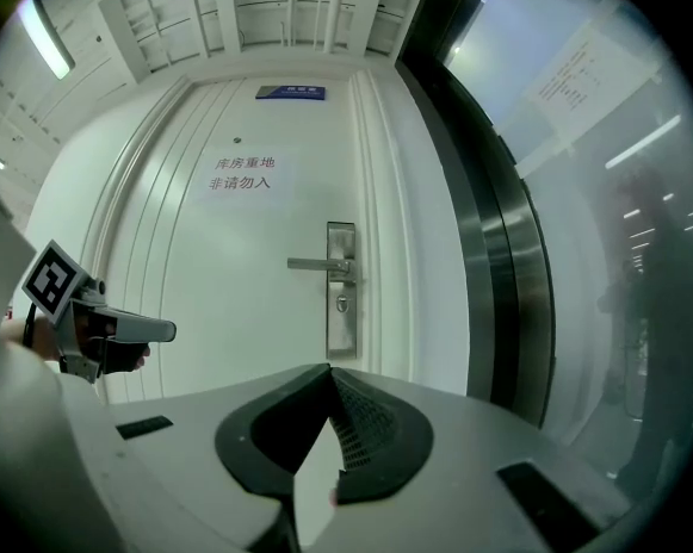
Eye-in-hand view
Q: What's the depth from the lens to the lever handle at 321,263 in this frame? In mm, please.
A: Approx. 362 millimeters
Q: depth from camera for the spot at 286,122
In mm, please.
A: Approx. 502 millimeters
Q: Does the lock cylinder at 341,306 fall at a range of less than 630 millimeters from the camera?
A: Yes
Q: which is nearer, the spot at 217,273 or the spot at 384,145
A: The spot at 217,273
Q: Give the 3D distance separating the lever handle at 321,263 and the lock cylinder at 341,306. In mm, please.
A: Approx. 116 millimeters
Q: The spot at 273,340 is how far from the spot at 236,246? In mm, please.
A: Approx. 246 millimeters
